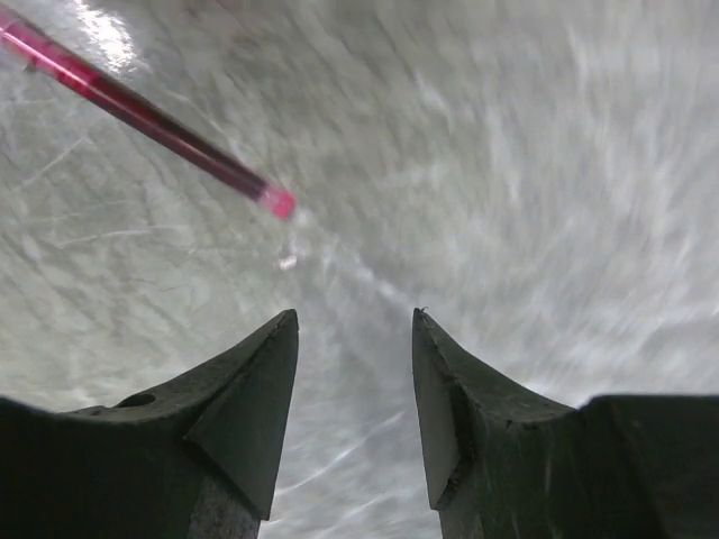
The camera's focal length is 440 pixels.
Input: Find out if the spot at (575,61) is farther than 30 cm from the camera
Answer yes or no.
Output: No.
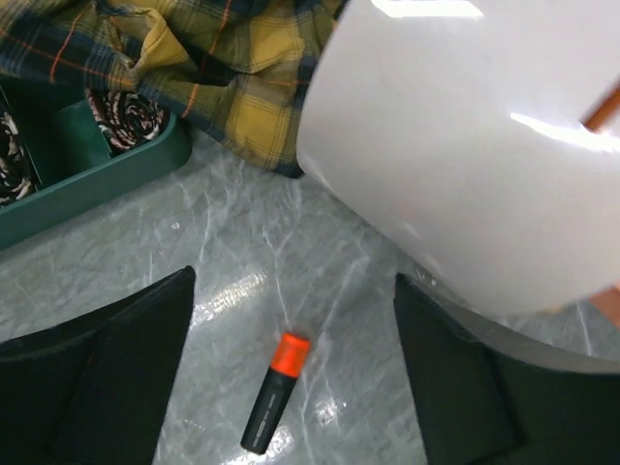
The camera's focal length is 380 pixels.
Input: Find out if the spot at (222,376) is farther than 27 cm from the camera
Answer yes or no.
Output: Yes.
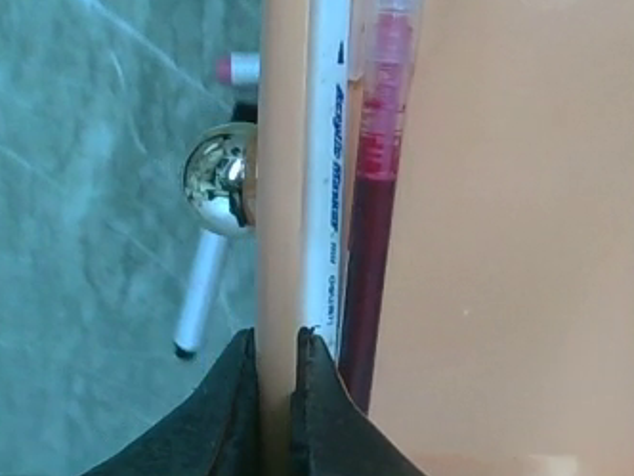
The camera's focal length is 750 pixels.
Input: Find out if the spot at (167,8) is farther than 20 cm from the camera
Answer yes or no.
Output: Yes.
